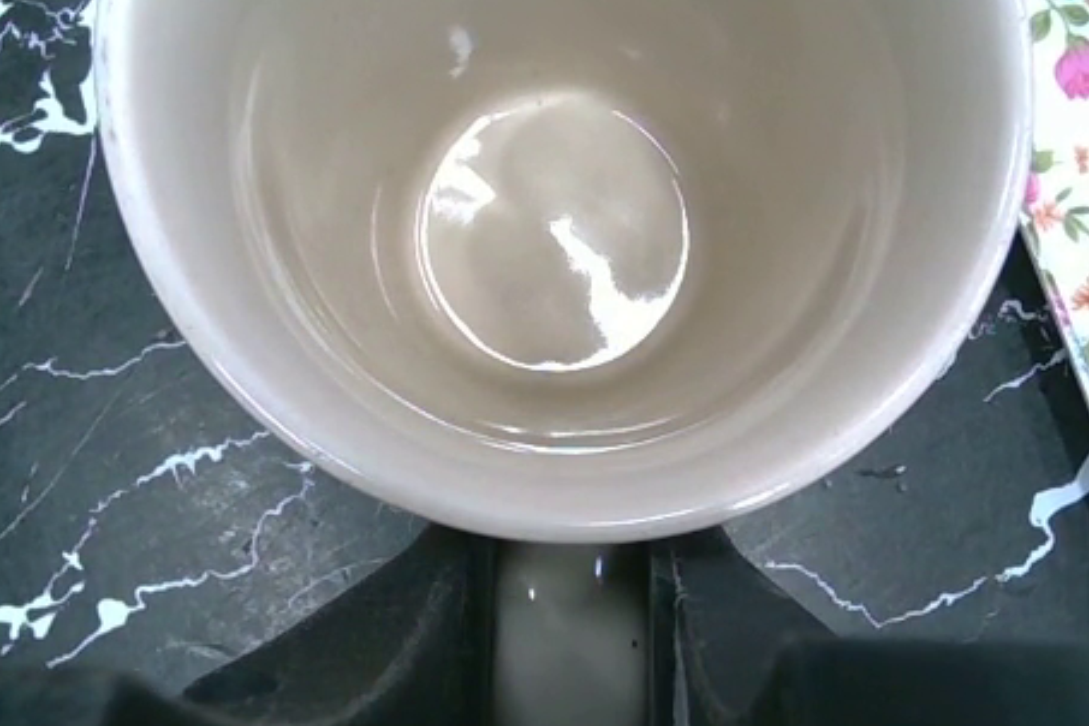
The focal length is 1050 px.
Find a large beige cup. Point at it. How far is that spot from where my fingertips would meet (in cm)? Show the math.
Where the fingertips would meet: pixel (579, 493), depth ≈ 14.9 cm
Large beige cup: pixel (566, 75), depth ≈ 14.8 cm
Forward = object depth - fingertip depth = 14.8 - 14.9 = -0.1 cm
Right of the fingertips ≈ -0.2 cm
Down from the fingertips ≈ -5.9 cm
Straight-line distance = √(forward² + right² + down²) = √((-0.1)² + (-0.2)² + (-5.9)²) = 5.9 cm
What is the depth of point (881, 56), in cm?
11.8
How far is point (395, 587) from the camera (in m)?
0.10
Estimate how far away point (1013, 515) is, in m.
0.26
